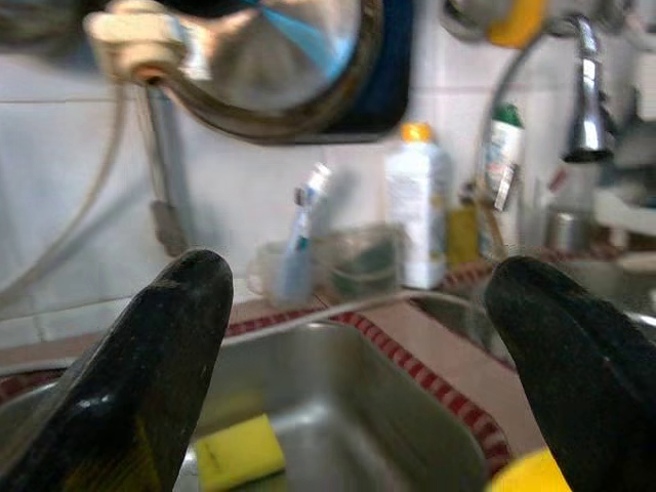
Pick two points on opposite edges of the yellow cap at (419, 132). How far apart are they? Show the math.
Real span: about 3.9 cm
Edges: (402, 132), (432, 132)
Apparent span = 432 - 402 = 30 px
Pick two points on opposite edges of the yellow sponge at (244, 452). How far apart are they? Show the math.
Real span: about 9.2 cm
Edges: (197, 469), (276, 441)
Apparent span = sqrt((276 - 197)^2 + (469 - 441)^2) = 84 px
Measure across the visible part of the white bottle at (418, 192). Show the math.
Real span: about 22.4 cm
Edges: (418, 123), (418, 288)
Apparent span = 288 - 123 = 165 px
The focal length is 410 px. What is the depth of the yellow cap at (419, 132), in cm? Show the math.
Distance from the camera = focal length * real span / apparent span = 410 * 3.9 / 30 = 53.3 cm
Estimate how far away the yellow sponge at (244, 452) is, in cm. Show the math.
Distance from the camera = focal length * real span / apparent span = 410 * 9.2 / 84 = 44.9 cm
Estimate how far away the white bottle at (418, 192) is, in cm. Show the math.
Distance from the camera = focal length * real span / apparent span = 410 * 22.4 / 165 = 55.7 cm
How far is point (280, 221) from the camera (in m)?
0.574
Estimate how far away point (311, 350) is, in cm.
52.0
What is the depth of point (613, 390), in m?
0.061
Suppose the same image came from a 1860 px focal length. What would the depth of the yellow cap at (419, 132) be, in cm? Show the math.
Distance from the camera = focal length * real span / apparent span = 1860 * 3.9 / 30 = 241.8 cm
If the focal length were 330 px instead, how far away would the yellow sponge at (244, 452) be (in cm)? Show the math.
Distance from the camera = focal length * real span / apparent span = 330 * 9.2 / 84 = 36.1 cm
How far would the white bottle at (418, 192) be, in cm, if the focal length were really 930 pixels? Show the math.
Distance from the camera = focal length * real span / apparent span = 930 * 22.4 / 165 = 126.3 cm
